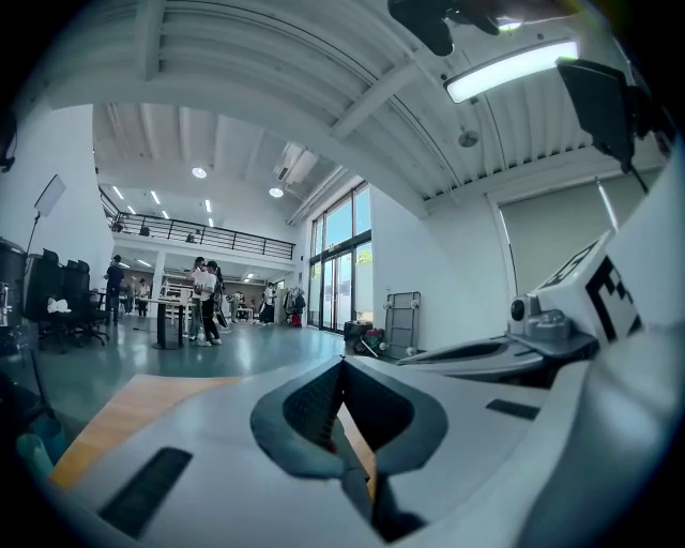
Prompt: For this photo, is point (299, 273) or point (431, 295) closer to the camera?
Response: point (431, 295)

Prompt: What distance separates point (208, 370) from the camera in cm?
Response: 147 cm

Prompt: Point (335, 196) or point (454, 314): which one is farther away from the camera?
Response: point (335, 196)

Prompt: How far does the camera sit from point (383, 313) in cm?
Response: 296 cm

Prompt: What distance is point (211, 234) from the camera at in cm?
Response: 497 cm

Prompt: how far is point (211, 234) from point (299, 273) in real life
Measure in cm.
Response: 371 cm

